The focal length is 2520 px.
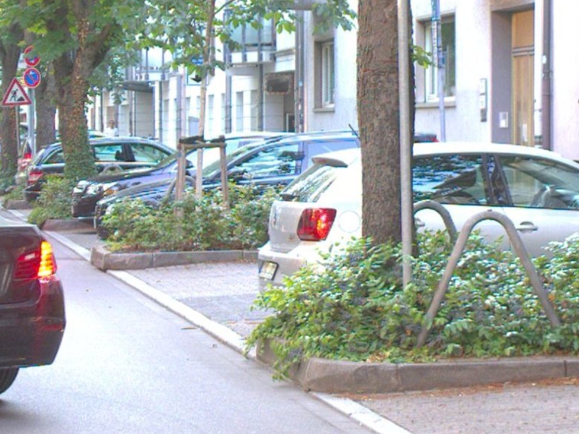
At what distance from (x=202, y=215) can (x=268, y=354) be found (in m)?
11.9

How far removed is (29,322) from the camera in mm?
13371

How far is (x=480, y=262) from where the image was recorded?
15724 mm

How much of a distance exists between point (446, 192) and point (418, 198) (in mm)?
2230

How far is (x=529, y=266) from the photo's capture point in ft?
59.9

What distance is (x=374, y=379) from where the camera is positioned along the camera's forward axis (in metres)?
15.1

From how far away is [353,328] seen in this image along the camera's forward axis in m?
15.9

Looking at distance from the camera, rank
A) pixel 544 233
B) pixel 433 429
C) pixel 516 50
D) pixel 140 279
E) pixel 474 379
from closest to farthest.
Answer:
1. pixel 433 429
2. pixel 474 379
3. pixel 544 233
4. pixel 140 279
5. pixel 516 50

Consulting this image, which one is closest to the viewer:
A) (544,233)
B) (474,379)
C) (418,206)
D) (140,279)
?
(474,379)

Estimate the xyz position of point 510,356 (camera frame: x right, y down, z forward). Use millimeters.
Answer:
(1356, 848, 15545)

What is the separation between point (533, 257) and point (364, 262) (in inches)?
60.7

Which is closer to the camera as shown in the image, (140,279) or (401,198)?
(401,198)

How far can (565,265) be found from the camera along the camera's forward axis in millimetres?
17524

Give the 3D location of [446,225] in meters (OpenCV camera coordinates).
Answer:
(1.15, 0.06, 18.55)

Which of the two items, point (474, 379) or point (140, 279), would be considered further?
point (140, 279)

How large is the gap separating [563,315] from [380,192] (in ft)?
9.59

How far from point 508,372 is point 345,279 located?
5.35 feet

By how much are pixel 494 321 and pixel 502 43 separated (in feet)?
80.2

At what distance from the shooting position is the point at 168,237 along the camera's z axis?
98.2ft

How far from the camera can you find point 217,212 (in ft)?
96.3

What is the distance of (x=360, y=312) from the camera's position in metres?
16.0

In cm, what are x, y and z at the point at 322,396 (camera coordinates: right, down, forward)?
(20, 108, 1532)
